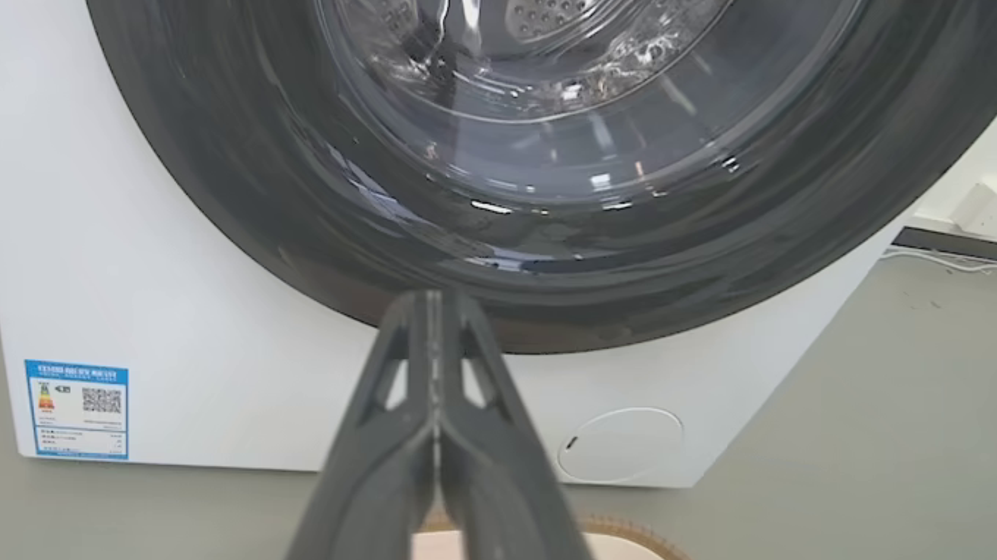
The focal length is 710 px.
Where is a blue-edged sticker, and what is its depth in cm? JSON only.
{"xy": [76, 393], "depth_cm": 47.8}
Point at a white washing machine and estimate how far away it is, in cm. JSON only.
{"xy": [527, 5], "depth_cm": 38.7}
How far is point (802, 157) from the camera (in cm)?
40.3
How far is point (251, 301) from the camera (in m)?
0.446
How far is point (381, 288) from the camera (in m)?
0.415
